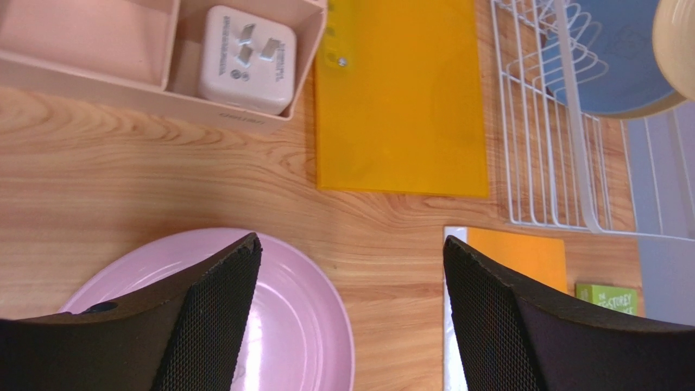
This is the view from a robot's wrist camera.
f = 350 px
If you rotated this photo by 180 degrees, would the white power adapter be the lower of the two, compared with the yellow folder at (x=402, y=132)?
yes
To line the white power adapter up horizontally with the yellow folder in the image, which way should it not slide, left or right?
left
In a frame centered on the yellow folder with image x pointing right, is the x coordinate of the white power adapter negative or positive?
negative
Would it be incorrect to say the white power adapter sits farther from the lens than the yellow folder?
yes
Which of the white power adapter or the yellow folder could a straight wire from the camera reach using the shorter length?
the white power adapter
